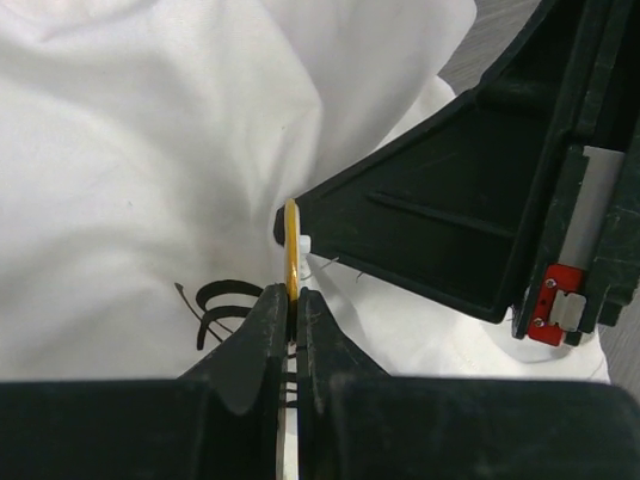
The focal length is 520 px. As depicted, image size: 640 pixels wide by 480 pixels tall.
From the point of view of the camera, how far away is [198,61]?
6.14 inches

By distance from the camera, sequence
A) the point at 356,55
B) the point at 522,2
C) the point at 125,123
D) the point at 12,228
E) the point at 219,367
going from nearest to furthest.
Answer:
1. the point at 219,367
2. the point at 12,228
3. the point at 125,123
4. the point at 356,55
5. the point at 522,2

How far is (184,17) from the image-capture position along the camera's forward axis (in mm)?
149

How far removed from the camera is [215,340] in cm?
17.4

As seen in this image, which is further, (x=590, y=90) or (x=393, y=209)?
(x=393, y=209)

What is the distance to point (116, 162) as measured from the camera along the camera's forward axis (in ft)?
0.53

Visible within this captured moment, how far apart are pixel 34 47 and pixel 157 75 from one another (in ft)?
0.12

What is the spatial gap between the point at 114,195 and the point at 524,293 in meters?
0.12

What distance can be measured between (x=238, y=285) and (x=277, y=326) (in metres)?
0.07

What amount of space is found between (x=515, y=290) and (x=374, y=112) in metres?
0.10

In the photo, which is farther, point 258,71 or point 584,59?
point 258,71

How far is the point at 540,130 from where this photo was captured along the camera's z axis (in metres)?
0.14

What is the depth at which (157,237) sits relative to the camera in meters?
0.17

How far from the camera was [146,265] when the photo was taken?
0.16 m

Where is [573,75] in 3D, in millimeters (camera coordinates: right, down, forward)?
(61, -40, 127)

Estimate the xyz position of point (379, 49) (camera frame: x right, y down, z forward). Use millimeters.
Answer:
(26, -86, 232)

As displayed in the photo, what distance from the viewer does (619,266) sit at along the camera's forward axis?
0.383 ft

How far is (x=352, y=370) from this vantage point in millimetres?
87

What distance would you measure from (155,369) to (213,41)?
10.4cm

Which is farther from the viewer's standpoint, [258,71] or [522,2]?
[522,2]

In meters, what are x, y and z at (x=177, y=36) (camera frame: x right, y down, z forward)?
(-0.042, -0.060, 0.149)

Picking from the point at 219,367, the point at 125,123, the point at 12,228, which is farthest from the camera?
the point at 125,123

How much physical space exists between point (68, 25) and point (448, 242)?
0.13 meters
